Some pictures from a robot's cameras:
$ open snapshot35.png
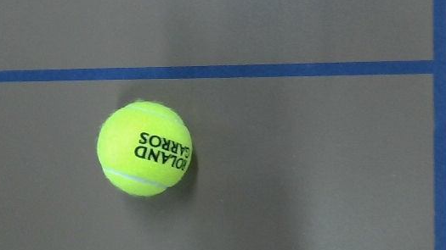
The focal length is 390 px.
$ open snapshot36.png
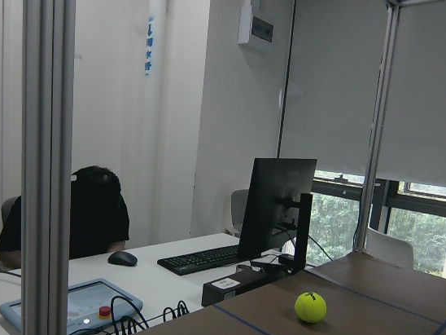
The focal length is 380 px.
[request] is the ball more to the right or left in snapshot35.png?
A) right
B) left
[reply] B) left
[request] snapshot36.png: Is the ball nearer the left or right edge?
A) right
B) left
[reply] A) right
